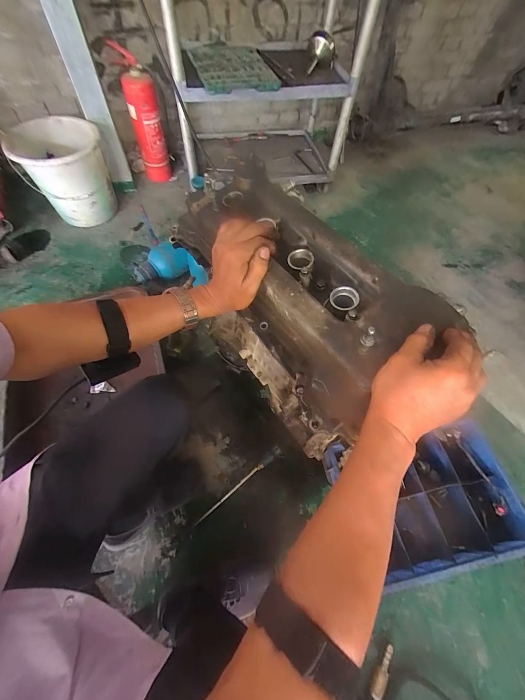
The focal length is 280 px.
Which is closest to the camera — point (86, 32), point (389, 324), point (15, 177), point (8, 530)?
point (389, 324)

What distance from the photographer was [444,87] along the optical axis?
5.253 ft

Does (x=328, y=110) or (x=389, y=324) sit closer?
(x=389, y=324)

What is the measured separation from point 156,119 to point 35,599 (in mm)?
1541

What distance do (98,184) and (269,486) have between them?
1235mm

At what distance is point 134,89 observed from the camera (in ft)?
3.60

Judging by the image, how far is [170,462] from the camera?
0.78 metres

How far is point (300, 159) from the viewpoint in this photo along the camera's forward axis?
1.36 metres

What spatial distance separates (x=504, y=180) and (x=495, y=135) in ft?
1.03

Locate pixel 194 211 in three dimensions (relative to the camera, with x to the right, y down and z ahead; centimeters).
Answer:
(-10.7, -21.8, 44.3)

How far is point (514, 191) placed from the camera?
1457 mm

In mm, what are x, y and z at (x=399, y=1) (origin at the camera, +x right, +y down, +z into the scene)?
(595, -1515, 1229)

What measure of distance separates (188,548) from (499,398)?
103.8 cm

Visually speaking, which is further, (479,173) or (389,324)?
(479,173)

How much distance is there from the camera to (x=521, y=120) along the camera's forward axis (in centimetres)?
171.3

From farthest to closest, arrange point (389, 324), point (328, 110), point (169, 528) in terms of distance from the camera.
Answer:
point (328, 110), point (169, 528), point (389, 324)

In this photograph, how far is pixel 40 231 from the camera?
1191 millimetres

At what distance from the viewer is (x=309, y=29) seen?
133.1cm

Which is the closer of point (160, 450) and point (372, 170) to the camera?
point (160, 450)

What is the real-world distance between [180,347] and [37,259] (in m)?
0.77

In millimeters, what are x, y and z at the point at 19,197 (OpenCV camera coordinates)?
(-1059, -666, 1232)

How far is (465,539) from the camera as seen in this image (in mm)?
667

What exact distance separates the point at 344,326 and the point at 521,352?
1.08m
